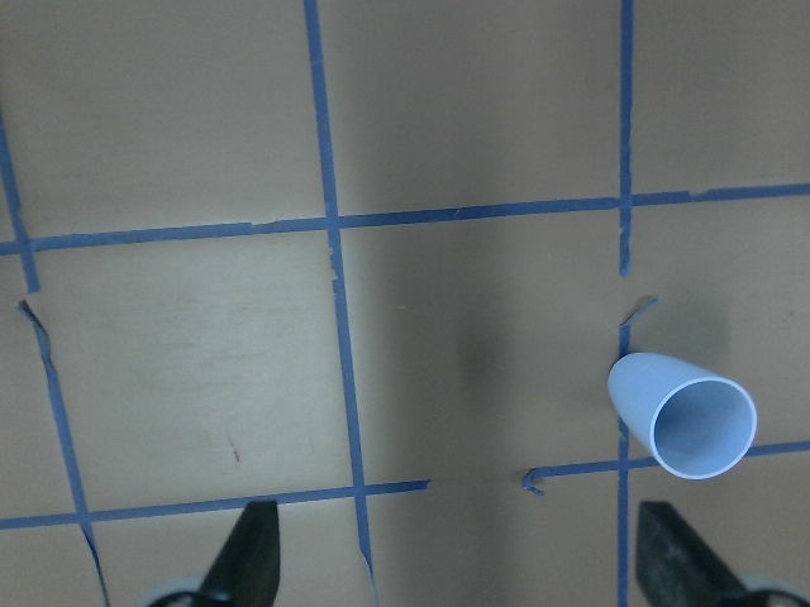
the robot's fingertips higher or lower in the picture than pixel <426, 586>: Higher.
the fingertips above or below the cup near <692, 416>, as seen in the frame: Below.
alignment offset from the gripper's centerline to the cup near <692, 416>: Right: 0.217 meters / down: 0.069 meters.
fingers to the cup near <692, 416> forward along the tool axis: 0.315 meters.
